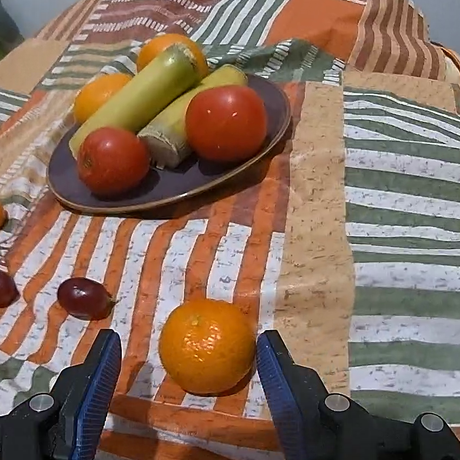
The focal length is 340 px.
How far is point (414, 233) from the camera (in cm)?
15.8
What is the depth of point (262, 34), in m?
0.340
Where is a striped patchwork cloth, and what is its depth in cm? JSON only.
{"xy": [372, 242], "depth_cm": 15.9}
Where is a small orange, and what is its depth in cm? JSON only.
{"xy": [206, 337], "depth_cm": 11.7}
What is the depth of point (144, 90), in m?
0.214
